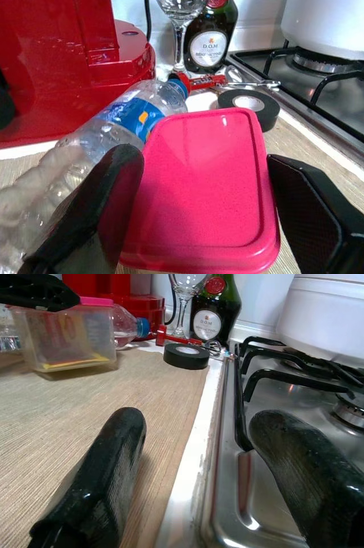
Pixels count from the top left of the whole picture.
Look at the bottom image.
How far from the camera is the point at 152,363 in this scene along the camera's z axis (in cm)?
33.2

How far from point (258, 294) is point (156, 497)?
21.40 inches

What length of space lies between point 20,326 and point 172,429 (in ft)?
0.545

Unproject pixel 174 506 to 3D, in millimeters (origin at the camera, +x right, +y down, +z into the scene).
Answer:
(-5, 55, 129)

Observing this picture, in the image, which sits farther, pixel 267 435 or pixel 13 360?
pixel 13 360

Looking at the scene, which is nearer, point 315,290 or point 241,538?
point 241,538

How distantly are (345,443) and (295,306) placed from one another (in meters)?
0.239

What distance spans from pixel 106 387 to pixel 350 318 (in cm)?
32.4

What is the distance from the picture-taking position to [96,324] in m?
0.250

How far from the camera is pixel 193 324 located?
47.3cm

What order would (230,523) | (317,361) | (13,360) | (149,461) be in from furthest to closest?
(317,361), (13,360), (149,461), (230,523)

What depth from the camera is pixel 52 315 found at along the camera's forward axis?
0.215 metres

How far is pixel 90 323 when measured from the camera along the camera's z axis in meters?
0.244

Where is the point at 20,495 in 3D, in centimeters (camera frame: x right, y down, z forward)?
(-8.3, 4.4, 11.5)

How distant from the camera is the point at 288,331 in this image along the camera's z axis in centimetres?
37.2

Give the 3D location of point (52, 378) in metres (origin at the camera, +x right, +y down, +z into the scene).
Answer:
(-0.138, -0.032, 0.237)

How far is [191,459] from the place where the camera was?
0.166 m

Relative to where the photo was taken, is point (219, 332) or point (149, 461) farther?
point (219, 332)

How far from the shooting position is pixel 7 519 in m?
0.104

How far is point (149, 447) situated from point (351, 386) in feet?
0.815

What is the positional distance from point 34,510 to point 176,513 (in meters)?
0.071

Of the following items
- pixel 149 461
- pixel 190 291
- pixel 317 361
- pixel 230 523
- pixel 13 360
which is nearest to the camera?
pixel 230 523

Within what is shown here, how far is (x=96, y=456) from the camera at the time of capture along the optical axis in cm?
6.4
